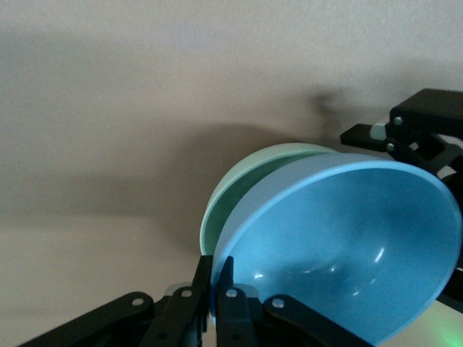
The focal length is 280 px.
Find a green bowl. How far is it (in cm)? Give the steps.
Position in the image: (261, 163)
Opposite edges: (200, 229), (303, 143)
Size in the image = sqrt((303 - 200)**2 + (229 - 143)**2) = 134 px
Actual size ~ 8.8 cm
Depth = focal length * actual size / size in the image = 280 * 8.8 / 134 = 18.4 cm
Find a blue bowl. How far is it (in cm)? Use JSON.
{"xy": [351, 234], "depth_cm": 18.6}
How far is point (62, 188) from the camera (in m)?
0.224
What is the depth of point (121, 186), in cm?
22.9
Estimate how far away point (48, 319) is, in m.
0.292
